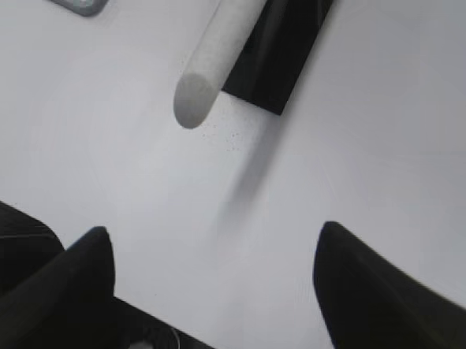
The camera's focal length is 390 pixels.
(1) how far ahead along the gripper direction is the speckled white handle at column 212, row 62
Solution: 3.1 inches
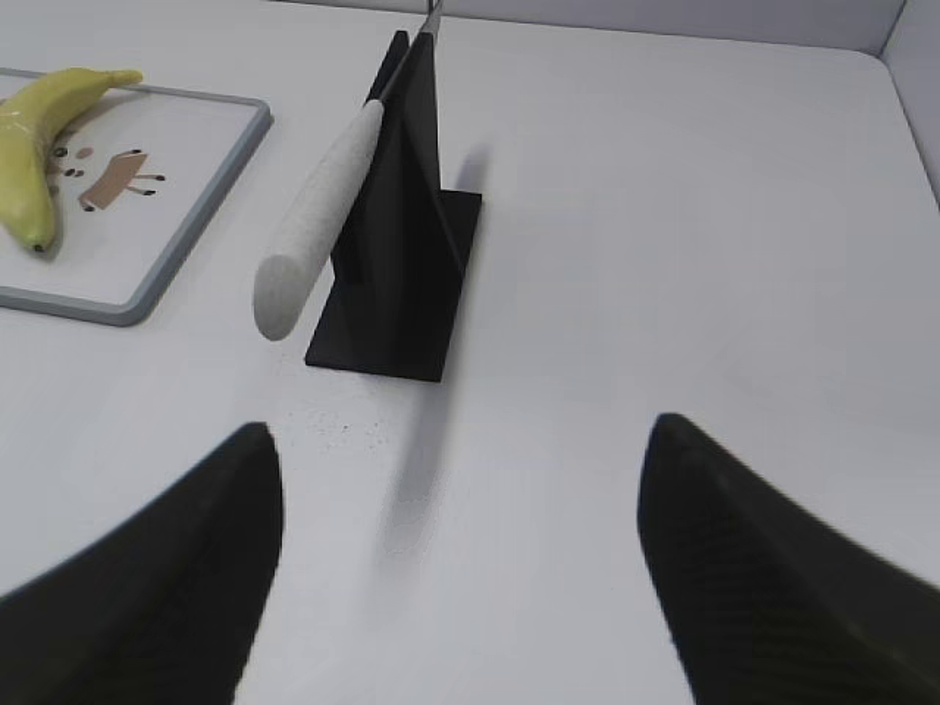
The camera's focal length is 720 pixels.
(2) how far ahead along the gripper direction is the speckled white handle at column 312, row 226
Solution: 6.4 inches
